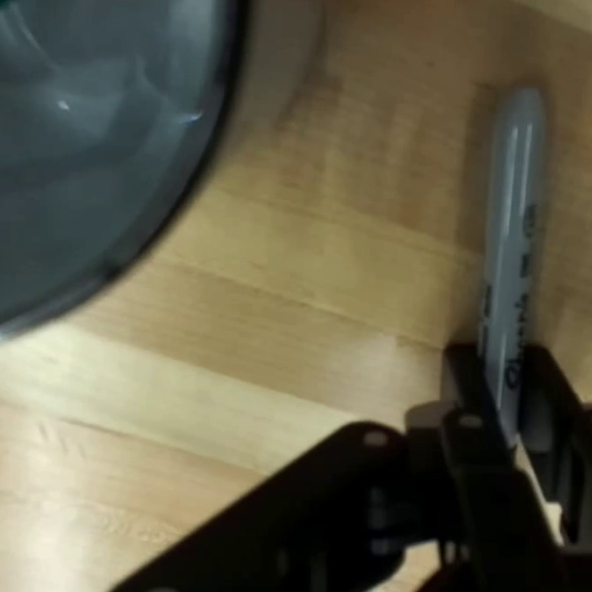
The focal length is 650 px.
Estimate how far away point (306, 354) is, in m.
0.167
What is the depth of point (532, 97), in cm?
13.7
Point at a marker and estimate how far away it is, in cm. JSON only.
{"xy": [519, 123], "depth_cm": 13.8}
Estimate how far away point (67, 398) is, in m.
0.172
